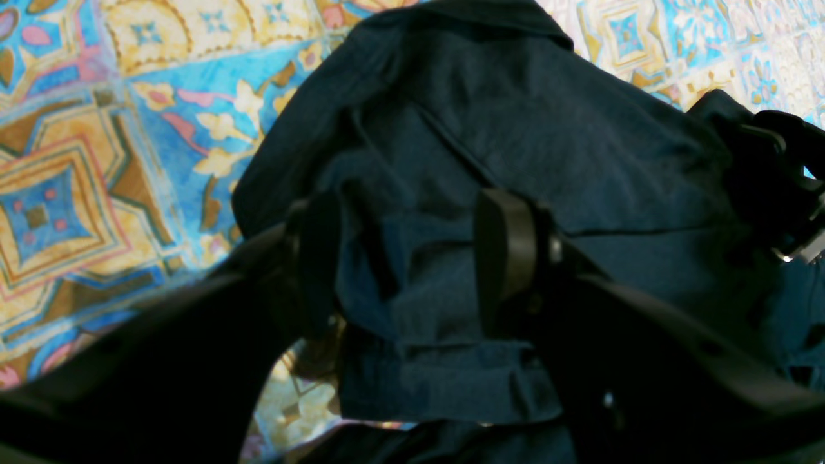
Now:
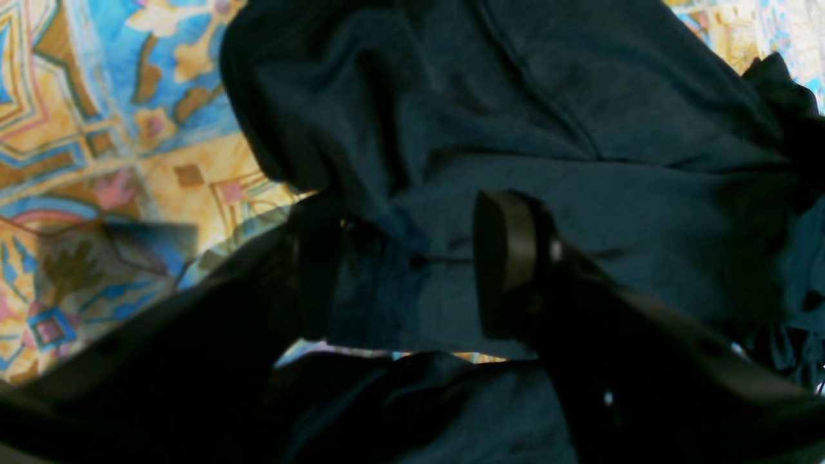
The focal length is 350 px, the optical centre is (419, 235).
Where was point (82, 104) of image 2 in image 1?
[160, 235]
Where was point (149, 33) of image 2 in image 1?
[211, 176]
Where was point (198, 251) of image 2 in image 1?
hidden
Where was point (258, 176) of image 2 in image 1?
hidden
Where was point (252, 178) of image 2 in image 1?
hidden
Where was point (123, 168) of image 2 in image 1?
[191, 281]
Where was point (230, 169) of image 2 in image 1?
hidden
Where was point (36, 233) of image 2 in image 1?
hidden
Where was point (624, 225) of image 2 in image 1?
hidden
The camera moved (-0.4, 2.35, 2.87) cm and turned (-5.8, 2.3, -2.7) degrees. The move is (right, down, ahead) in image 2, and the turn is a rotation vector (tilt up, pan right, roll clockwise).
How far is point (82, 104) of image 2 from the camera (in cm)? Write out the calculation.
Same point in image 1: (160, 235)
Lens distortion: small
Corrected for the turn = (160, 235) rotated by (5.8, -2.3, 2.7) degrees = (137, 186)
Shift in y = 186 - 104 = 82 px
Pixels from centre = 186 - 235 = -49 px
Depth = (focal length × move down - pixels from centre × move ahead) / shift = (350 × 2.35 - (-49) × 2.87) / 82 = (822.5 - (-140.63)) / 82 = 963.13 / 82 = 11.7 cm
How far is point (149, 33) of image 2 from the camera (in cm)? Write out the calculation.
Same point in image 1: (211, 176)
Lens distortion: small
Corrected for the turn = (211, 176) rotated by (5.8, -2.3, 2.7) degrees = (190, 126)
Shift in y = 126 - 33 = 93 px
Pixels from centre = 126 - 235 = -109 px
Depth = (focal length × move down - pixels from centre × move ahead) / shift = (350 × 2.35 - (-109) × 2.87) / 93 = (822.5 - (-312.83)) / 93 = 1135.33 / 93 = 12.2 cm
